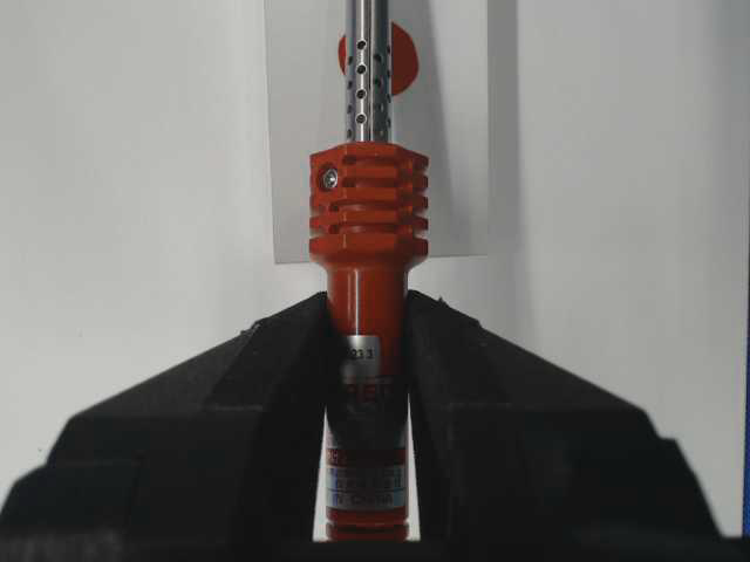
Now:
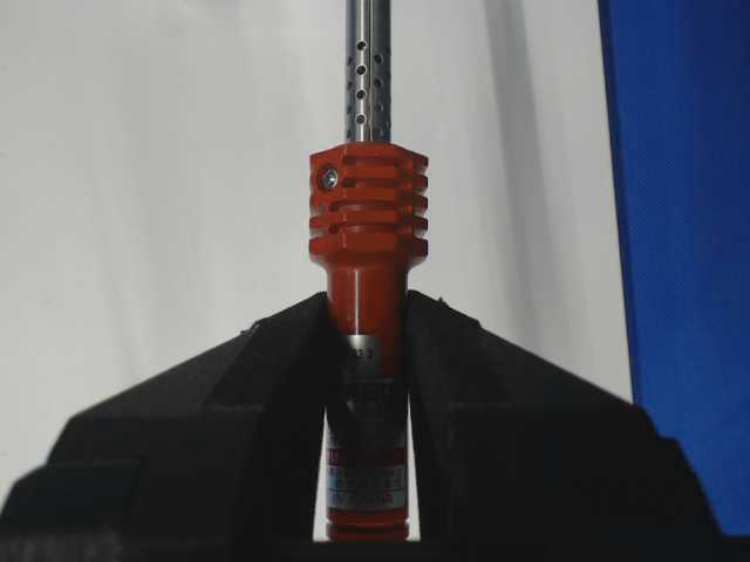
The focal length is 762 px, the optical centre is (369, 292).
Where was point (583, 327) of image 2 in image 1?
out of view
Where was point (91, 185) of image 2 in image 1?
hidden
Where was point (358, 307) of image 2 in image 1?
moved
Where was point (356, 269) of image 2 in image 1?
moved
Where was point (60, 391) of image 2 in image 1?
out of view
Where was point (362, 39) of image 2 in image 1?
moved
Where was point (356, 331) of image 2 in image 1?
moved
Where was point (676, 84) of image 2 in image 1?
out of view
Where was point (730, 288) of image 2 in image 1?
out of view
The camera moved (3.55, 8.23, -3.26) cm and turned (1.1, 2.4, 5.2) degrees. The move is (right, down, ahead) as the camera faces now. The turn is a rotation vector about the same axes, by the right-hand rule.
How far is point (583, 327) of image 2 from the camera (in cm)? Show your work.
In image 1: out of view, so can't triangulate
Depth ~ 27.5 cm
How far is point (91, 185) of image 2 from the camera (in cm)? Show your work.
In image 1: hidden, so can't triangulate
Depth ~ 24.5 cm
